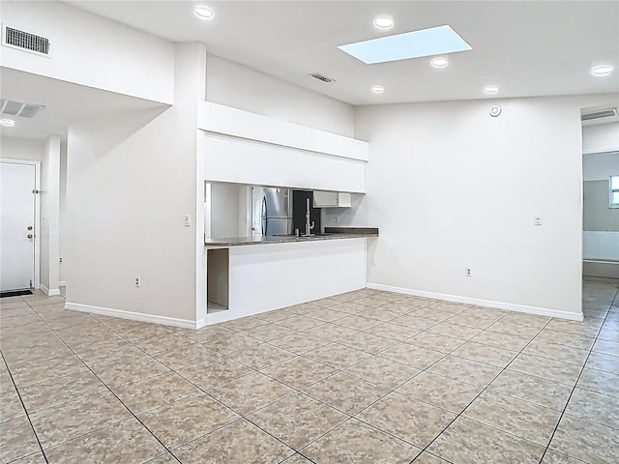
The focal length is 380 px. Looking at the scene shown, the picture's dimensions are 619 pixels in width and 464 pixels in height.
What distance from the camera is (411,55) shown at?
385cm

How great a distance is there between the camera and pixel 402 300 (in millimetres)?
5500

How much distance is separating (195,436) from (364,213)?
4.72 meters

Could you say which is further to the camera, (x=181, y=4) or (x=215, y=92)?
(x=215, y=92)

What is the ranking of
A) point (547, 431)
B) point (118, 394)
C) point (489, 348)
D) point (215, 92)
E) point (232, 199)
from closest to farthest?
1. point (547, 431)
2. point (118, 394)
3. point (489, 348)
4. point (215, 92)
5. point (232, 199)

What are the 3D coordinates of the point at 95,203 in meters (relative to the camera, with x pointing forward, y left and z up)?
(4.63, 2.59, 0.34)

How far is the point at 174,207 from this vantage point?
13.4ft

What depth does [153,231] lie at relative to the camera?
4234mm

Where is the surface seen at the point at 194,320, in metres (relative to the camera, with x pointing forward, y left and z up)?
(4.01, 1.20, -0.93)

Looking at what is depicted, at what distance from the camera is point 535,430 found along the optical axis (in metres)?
2.16

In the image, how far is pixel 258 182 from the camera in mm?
4543

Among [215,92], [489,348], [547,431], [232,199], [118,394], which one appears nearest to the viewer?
[547,431]

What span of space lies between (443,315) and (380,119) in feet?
10.3

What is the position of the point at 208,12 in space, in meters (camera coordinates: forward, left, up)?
(3.17, 0.84, 1.82)

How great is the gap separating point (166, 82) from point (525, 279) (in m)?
4.86

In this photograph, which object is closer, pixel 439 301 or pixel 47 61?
pixel 47 61

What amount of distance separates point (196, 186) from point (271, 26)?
1671 millimetres

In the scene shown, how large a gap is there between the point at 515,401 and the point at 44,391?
3160 millimetres

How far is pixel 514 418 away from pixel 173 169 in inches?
145

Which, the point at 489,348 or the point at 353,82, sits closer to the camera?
the point at 489,348

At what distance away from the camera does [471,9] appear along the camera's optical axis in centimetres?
285

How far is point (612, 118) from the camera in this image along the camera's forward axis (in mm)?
5098

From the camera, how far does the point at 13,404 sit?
7.93 ft
